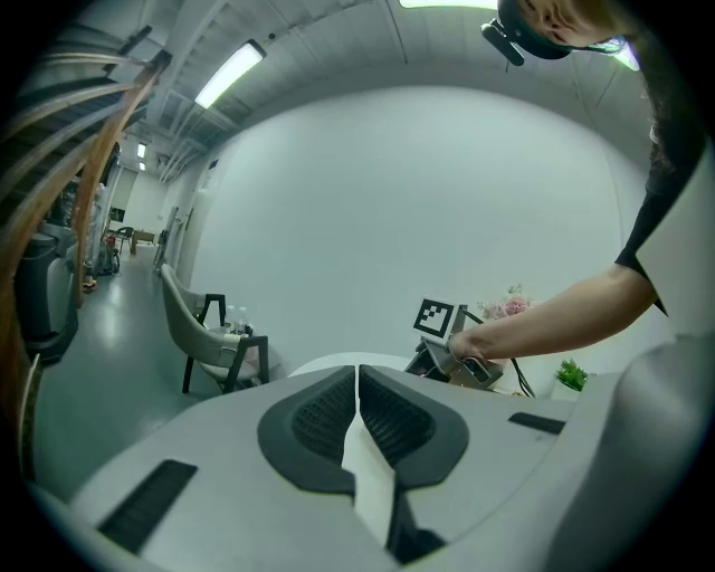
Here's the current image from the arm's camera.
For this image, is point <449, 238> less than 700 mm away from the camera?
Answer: yes
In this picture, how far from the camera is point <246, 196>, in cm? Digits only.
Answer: 113.1
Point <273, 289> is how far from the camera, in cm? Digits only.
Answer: 90.3
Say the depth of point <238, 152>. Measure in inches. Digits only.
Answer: 53.8
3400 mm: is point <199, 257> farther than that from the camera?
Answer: no
